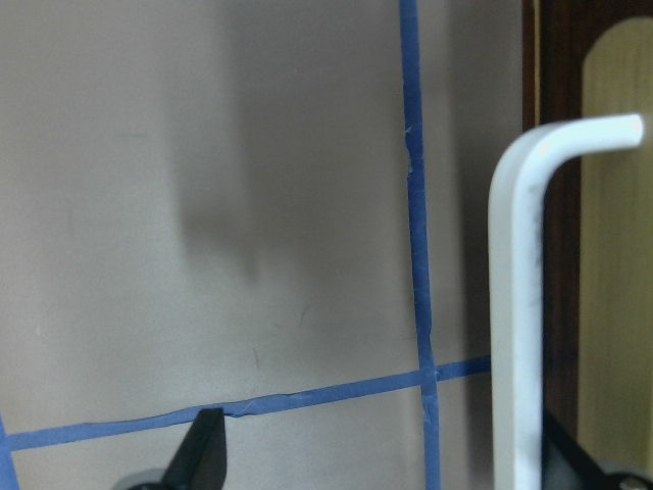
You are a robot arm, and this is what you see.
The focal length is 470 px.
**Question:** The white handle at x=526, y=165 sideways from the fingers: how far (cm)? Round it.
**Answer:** From here, 5 cm right.

